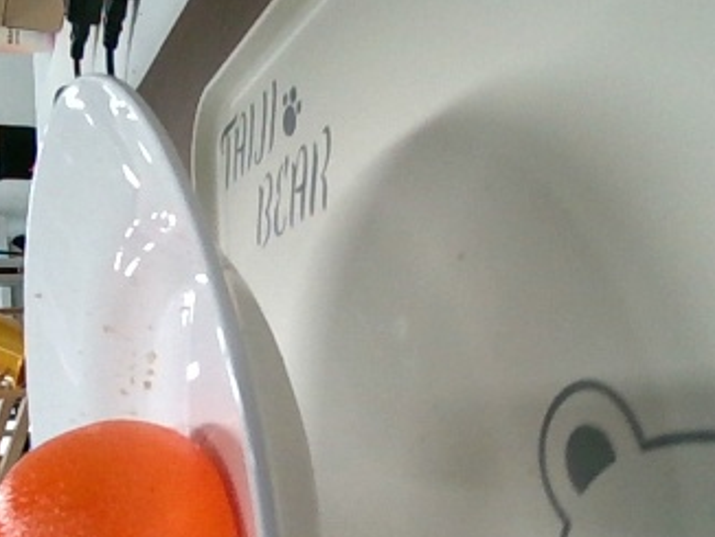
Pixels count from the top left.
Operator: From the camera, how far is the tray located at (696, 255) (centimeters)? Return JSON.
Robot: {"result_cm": 15.5}
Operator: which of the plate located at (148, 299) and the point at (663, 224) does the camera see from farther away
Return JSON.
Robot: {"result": "plate located at (148, 299)"}
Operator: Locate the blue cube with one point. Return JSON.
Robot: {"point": null}
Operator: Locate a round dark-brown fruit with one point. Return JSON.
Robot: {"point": null}
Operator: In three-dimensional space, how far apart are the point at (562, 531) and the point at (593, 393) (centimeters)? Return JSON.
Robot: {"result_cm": 3.3}
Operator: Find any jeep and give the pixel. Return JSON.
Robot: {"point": null}
